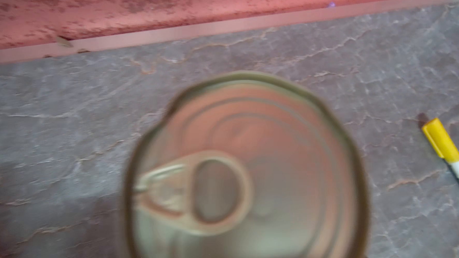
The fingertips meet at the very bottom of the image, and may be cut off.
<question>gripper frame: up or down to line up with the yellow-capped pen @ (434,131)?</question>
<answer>Up</answer>
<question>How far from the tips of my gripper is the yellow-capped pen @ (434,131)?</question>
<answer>Approx. 0.213 meters</answer>
